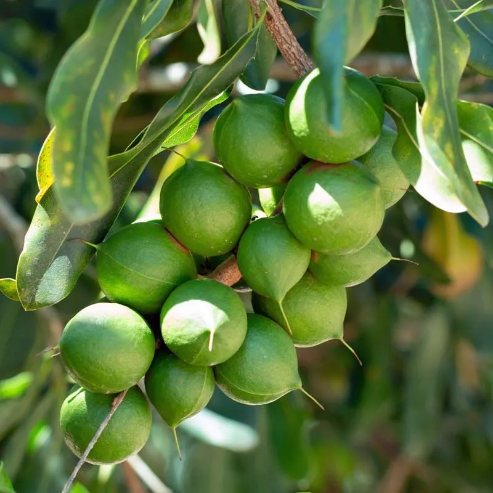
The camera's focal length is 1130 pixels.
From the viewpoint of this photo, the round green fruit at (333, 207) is 35.7cm away.
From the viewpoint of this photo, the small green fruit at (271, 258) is 36.1cm away.
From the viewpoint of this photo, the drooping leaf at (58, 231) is 37.8cm away.
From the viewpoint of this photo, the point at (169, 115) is 37.7cm away.
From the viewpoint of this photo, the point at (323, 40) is 32.1cm away.
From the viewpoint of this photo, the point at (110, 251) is 37.5cm away.
